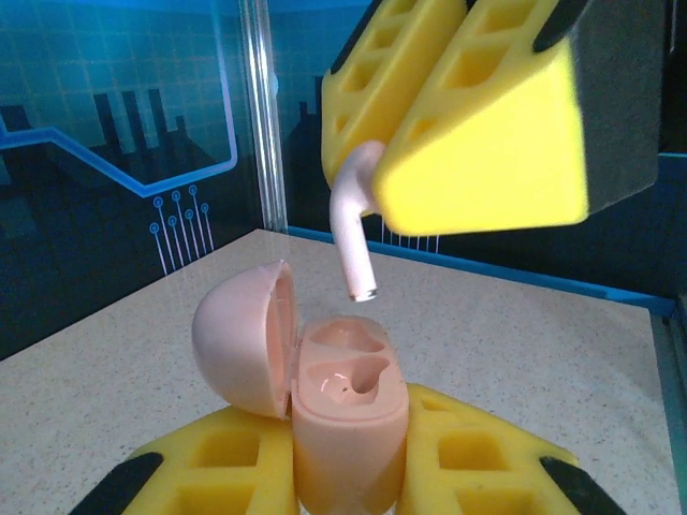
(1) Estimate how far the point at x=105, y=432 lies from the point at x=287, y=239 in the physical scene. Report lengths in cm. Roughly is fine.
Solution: Around 49 cm.
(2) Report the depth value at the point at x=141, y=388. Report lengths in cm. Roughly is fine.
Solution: Around 46 cm.
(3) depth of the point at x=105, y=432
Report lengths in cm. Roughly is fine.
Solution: Around 41 cm.
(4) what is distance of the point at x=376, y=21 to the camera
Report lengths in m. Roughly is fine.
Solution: Around 0.10 m.
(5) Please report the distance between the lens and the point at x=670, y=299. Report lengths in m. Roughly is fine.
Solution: Around 0.60 m.
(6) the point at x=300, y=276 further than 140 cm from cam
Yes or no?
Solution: No.
